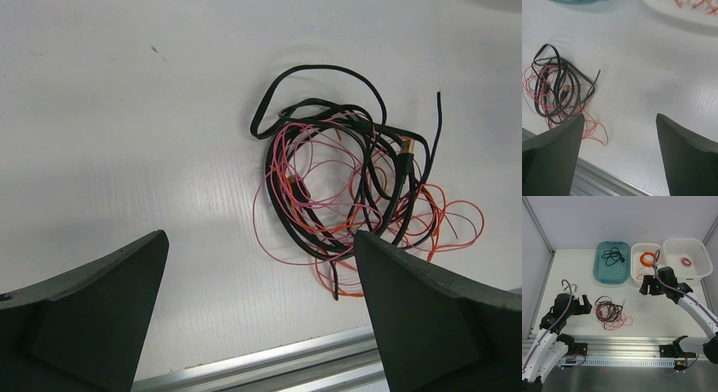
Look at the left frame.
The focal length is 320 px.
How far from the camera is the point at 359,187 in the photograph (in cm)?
29.0

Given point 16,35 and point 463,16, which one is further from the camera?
point 463,16

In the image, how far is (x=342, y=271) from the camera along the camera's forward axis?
12.38 inches

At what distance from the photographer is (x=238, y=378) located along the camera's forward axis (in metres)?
0.29

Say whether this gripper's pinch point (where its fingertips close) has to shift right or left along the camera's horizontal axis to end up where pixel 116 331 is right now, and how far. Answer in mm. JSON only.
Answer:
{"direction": "left", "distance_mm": 45}

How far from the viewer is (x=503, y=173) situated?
374 mm

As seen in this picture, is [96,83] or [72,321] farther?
[96,83]

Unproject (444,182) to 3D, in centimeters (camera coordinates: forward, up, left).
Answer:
(35.0, 2.1, -20.0)

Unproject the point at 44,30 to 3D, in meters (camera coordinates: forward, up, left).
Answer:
(0.244, 0.131, 0.169)

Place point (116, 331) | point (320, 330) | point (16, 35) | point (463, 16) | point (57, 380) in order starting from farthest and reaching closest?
1. point (463, 16)
2. point (320, 330)
3. point (16, 35)
4. point (116, 331)
5. point (57, 380)

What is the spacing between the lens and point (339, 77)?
315 mm

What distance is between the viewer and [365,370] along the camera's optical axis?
1.056 feet

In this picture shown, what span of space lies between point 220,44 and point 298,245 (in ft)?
0.64

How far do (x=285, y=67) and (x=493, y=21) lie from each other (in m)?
0.27

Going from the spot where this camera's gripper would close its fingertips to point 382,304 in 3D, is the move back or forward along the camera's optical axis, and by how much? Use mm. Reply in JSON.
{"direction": "back", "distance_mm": 35}

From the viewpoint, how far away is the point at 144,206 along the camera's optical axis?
0.26 meters

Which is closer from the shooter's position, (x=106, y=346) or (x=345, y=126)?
(x=106, y=346)

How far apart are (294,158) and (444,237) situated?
198 mm

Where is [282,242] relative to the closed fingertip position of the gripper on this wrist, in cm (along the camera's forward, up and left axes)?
(14.7, -2.1, -2.0)

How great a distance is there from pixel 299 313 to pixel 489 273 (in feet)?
0.79

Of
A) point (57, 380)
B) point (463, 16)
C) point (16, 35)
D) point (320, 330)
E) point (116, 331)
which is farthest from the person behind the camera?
point (463, 16)

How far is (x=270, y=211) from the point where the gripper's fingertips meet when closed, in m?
0.14

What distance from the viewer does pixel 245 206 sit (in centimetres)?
28.7

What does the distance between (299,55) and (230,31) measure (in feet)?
0.22

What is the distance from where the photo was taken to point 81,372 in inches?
3.19

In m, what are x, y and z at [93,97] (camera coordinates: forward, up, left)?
(0.253, 0.083, 0.135)
